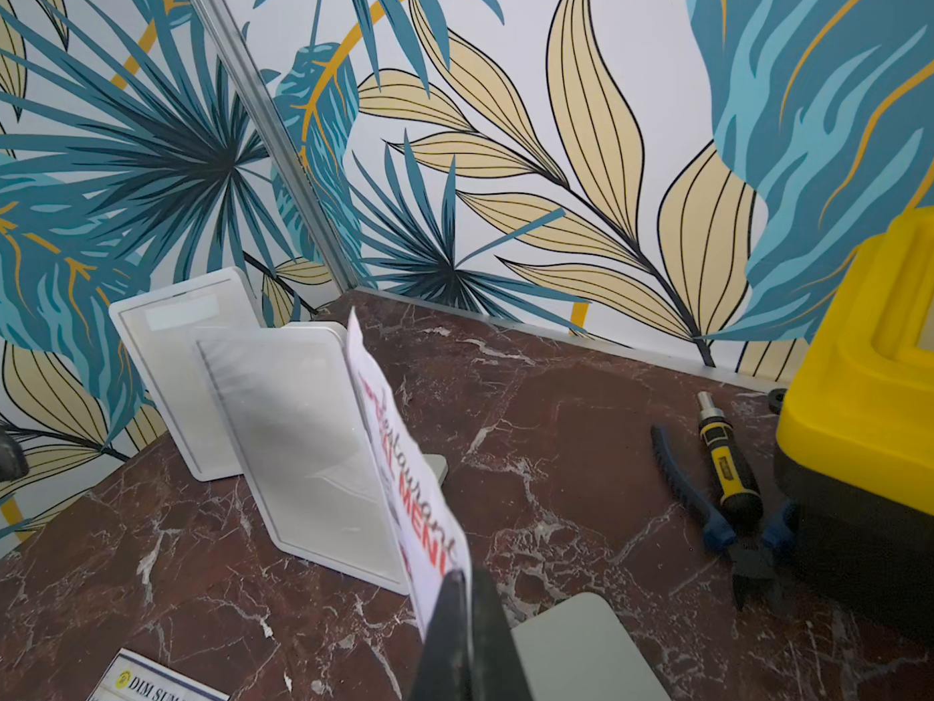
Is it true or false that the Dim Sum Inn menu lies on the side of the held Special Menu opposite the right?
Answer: true
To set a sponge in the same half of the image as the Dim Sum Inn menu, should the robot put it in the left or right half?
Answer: left
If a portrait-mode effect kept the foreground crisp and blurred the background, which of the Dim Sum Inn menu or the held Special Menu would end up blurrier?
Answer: the Dim Sum Inn menu
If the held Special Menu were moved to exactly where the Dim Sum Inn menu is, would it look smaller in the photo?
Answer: yes
